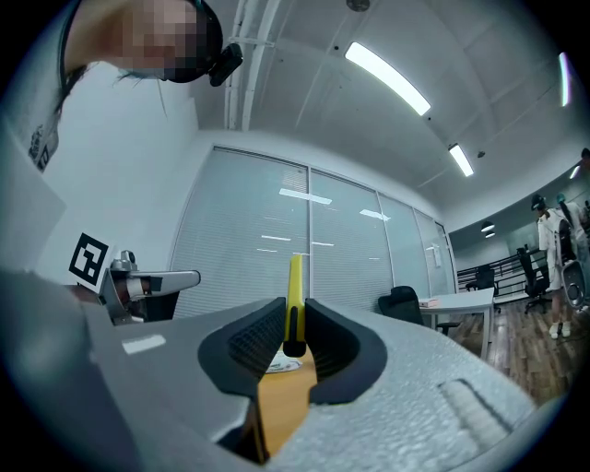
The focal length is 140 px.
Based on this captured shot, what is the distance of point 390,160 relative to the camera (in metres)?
2.415

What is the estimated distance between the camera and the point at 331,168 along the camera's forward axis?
5.392ft

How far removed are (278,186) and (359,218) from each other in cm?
96.2

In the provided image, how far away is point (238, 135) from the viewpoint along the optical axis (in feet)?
4.435

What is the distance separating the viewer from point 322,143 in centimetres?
179.0

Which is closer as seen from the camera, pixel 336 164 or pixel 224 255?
pixel 224 255

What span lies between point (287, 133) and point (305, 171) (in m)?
0.679

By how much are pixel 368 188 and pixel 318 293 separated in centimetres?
153.5

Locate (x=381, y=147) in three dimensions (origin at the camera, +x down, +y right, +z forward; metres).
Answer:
(-1.660, 1.664, 2.208)

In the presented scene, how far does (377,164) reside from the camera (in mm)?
2146

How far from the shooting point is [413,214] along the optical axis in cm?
201.8

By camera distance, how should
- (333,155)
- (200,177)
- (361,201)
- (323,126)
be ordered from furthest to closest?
1. (323,126)
2. (333,155)
3. (361,201)
4. (200,177)

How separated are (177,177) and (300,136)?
1.561 metres

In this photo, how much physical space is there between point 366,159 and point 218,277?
8.667 ft

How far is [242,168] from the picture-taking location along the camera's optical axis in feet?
4.083

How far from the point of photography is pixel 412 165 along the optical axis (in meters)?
2.406

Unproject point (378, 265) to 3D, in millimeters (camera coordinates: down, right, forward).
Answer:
(367, 901, 1362)

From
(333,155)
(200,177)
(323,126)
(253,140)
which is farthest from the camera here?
(323,126)

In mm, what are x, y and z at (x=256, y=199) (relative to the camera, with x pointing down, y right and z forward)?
(-288, -342, 1183)

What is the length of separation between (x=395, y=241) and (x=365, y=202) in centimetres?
65.1

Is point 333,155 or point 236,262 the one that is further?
point 333,155

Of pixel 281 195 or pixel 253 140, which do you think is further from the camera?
pixel 253 140

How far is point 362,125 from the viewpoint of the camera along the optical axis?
191.9cm
